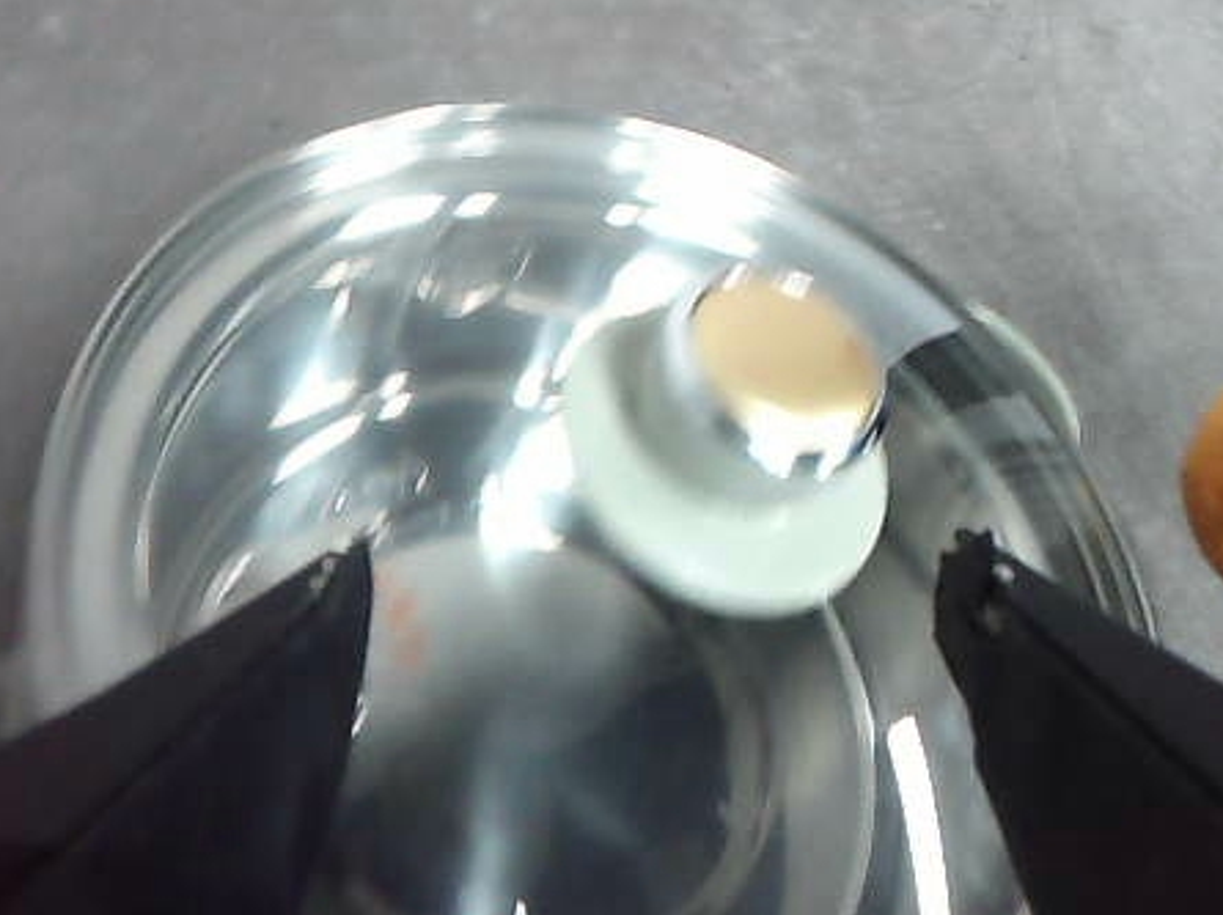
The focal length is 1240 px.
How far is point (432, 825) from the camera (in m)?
0.331
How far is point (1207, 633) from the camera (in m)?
0.501
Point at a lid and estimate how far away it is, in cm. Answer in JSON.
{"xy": [622, 776], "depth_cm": 35.3}
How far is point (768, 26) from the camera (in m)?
0.666
